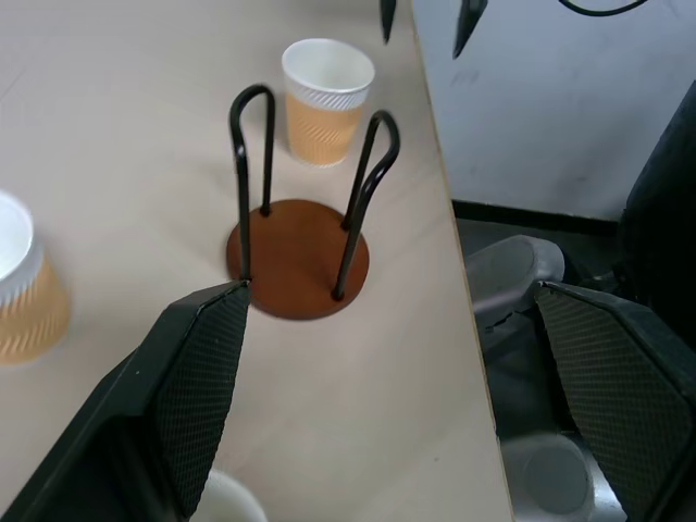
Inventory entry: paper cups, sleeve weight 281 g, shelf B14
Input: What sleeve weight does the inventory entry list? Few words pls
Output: 281 g
Input: Tell me the distance from the camera to the point at <654, 319>. (Unit: inches) No need to be exact. Answer in JSON.
Output: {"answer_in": 3}
Input: Tell me the distance from the camera to the point at <368, 424>. (Unit: inches) No need to be exact. Answer in JSON.
Output: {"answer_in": 10}
Input: Which one is less deep in the scene, the holder at <298, 256> or the point at <636, 41>? Answer in JSON.
Output: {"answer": "holder at <298, 256>"}
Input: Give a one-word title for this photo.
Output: Tabletop
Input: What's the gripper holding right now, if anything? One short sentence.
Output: The gripper isn't holding anything; its jaws are open and empty.
Input: Please give distance of the point at <636, 41> from the point at <457, 363>. (Unit: inches) No need to be exact. Answer in JSON.
Output: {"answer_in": 35}
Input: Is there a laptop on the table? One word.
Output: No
